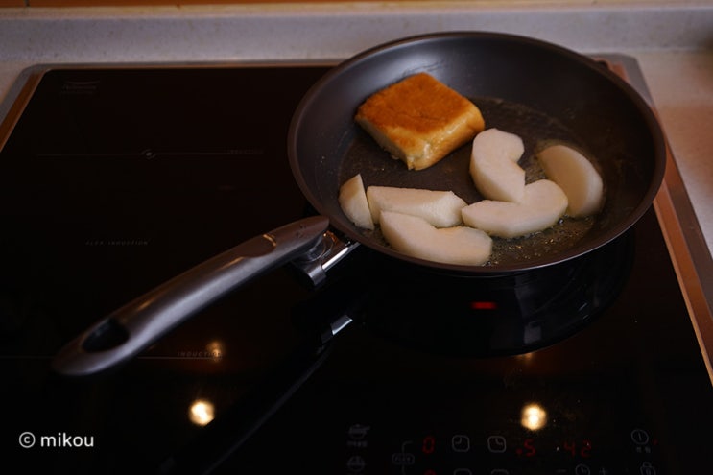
how wide would u say the hole in handle at (x=106, y=337) is
Answer: 14 millimeters
The frying pan at (x=342, y=152) and the pear slice at (x=435, y=240): which is the larger item?
A. the pear slice B. the frying pan
Answer: B. the frying pan
Quick one: depth of the frying pan at (x=342, y=152)?
A. 787 millimeters B. 1644 millimeters
Answer: A. 787 millimeters
Would you say the pear slice at (x=435, y=240) or the pan handle at (x=183, y=298) is farther from the camera?
A. the pan handle B. the pear slice
Answer: B. the pear slice
How far does the camera sit from the hole in handle at (x=106, y=337)?
A. 279 millimeters B. 552 millimeters C. 2156 millimeters D. 1091 millimeters
Answer: B. 552 millimeters
